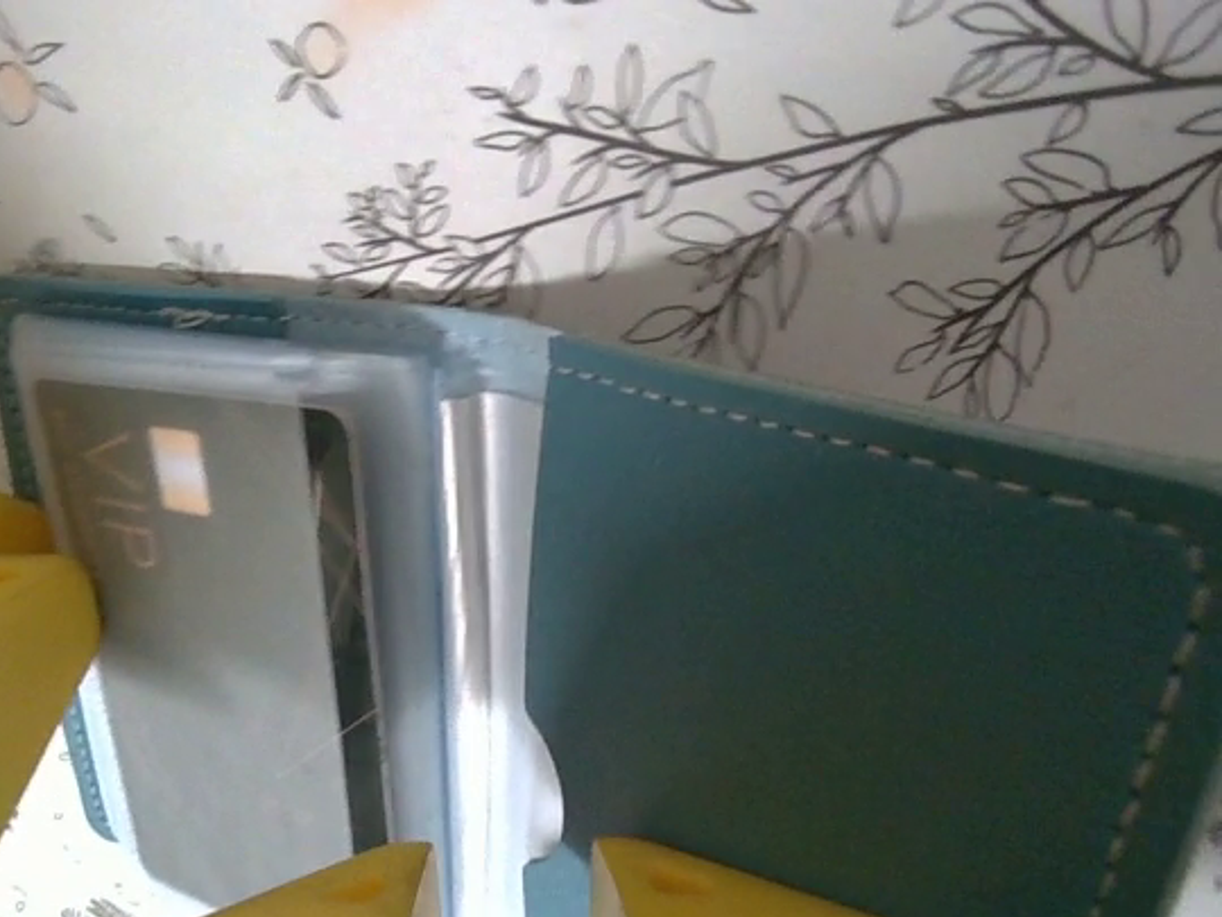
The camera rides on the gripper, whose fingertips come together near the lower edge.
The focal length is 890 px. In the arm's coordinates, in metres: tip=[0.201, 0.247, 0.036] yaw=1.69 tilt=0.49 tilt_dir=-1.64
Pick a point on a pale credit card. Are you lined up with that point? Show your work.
Pale credit card: pixel (216, 657)
Going straight down, the gripper lands at: (545, 838)
Error right in the picture ≈ -0.049 m
Error up in the picture ≈ 0.011 m
Picture right, in the arm's axes = (cos(yaw), sin(yaw)) = (cos(1.69), sin(1.69)) = (-0.119, 0.993)
Picture up, in the arm's axes = (-sin(yaw), cos(yaw)) = (-0.993, -0.119)
Move = error right × picture right + error up × picture up = -0.049 × (-0.119, 0.993) + 0.011 × (-0.993, -0.119) = (-0.005, -0.050) m
Goal = tip + move = (0.201, 0.247) + (-0.005, -0.050) = (0.196, 0.197) m
Distance to move = √((-0.005)² + (-0.050)²) = 0.050 m
Lined up (within 0.02 m)? 0.050 ≥ 0.02, so no
